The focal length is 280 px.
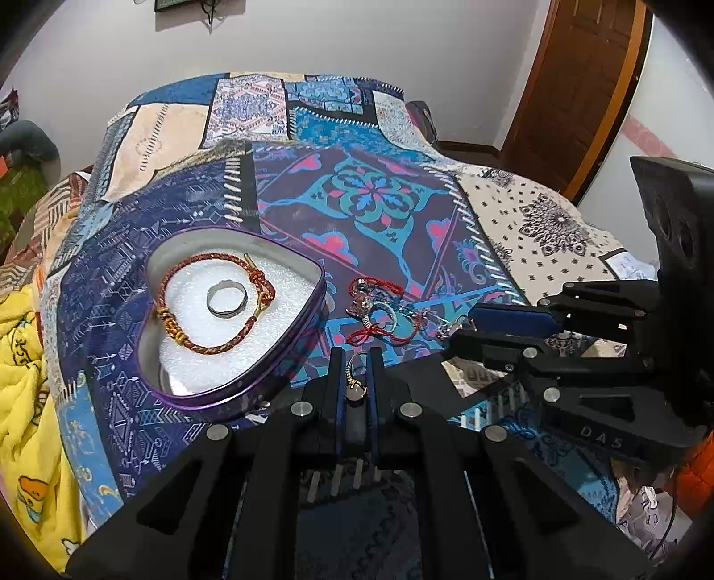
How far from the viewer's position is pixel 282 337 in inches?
4.26

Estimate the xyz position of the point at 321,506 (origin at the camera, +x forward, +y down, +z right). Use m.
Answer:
(0.086, 0.091, -0.015)

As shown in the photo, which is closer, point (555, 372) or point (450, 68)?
point (555, 372)

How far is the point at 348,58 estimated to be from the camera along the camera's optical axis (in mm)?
1035

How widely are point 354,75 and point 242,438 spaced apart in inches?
61.86

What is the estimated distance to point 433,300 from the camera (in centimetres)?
18.4

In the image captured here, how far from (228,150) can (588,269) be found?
0.380 meters

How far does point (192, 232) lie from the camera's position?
0.446 ft

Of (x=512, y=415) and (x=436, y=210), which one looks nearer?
(x=512, y=415)

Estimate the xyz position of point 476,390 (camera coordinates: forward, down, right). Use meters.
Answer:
(0.142, 0.060, 0.069)

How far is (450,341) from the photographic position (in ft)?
0.470

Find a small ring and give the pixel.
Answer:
(355, 387)

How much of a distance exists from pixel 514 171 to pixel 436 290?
2.147m

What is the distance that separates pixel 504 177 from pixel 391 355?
0.998 ft

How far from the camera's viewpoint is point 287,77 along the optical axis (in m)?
0.545

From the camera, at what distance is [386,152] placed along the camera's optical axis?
18.99 inches

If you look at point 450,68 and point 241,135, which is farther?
point 450,68

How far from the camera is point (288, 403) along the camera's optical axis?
0.120 meters
